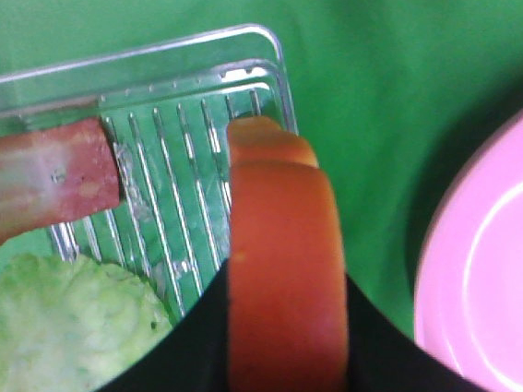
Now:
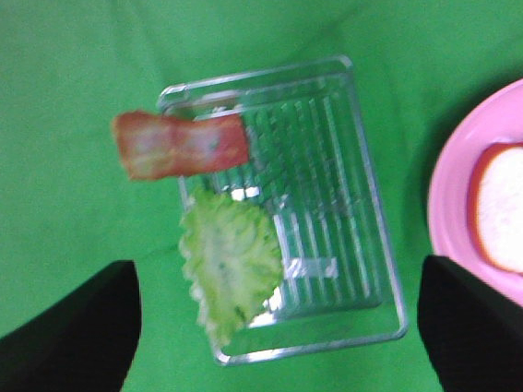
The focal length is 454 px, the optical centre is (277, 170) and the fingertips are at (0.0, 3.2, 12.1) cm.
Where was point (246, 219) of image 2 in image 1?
[122, 297]
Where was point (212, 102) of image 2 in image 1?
[53, 106]
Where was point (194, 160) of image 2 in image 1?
[17, 207]
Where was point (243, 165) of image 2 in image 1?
[113, 210]
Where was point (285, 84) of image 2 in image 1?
[179, 71]
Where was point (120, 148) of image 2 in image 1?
out of view
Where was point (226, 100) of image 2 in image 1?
[77, 102]
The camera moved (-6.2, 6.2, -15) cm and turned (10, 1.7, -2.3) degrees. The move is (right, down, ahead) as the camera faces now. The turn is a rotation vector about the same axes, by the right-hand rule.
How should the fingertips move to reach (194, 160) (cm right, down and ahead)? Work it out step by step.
Same point in image 1: (17, 207)
Lens distortion: small
Without the rotation = (17, 207) rotated by (-10, -1.7, 2.3) degrees = (-12, 279)
Disparity in x = -12 - 194 = -206 px
Pixels from centre = -12 - 277 = -289 px
Depth = (focal length * move right - pixels from centre * move ahead) / disparity = (454 * (-6.2) - (-289) * (-15)) / (-206) = (-2814.8 - 4335) / (-206) = -7149.8 / (-206) = 34.7 cm
Right of the camera = (x - centre x) * depth / focal length = (194 - 277) * 34.7 / 454 = -6.3 cm
Down from the camera = (y - centre y) * depth / focal length = (160 - 170) * 34.7 / 454 = -0.8 cm
From the fingertips = (right, down, depth) - fingertips = (-6.3, -0.8, 34.7) - (0.0, 3.2, 12.1) = (-6.3, -4.0, 22.6) cm
Between the fingers? no
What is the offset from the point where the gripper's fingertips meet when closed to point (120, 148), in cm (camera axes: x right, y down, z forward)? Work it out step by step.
Same point in image 1: out of view, so can't triangulate
Depth by eye: about 26.7 cm
Right of the camera = (x - centre x) * depth / focal length = (120 - 277) * 26.7 / 454 = -9.2 cm
Down from the camera = (y - centre y) * depth / focal length = (148 - 170) * 26.7 / 454 = -1.3 cm
From the fingertips = (right, down, depth) - fingertips = (-9.2, -1.3, 26.7) - (0.0, 3.2, 12.1) = (-9.2, -4.5, 14.6) cm
Between the fingers? no
